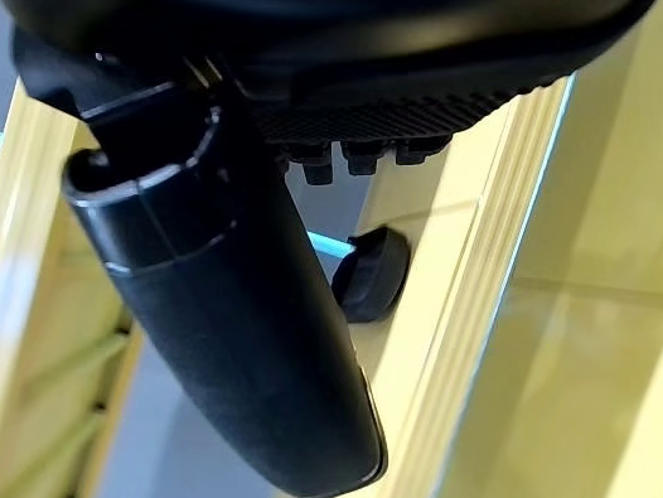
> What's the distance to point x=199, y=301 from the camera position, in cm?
6.0 cm
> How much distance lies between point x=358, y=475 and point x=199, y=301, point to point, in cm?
6.3 cm
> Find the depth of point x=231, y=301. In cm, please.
6.1 cm
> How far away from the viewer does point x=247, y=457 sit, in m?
0.076 m
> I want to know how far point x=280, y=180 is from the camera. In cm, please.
7.0 cm
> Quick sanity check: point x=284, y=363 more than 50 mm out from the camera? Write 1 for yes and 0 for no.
1
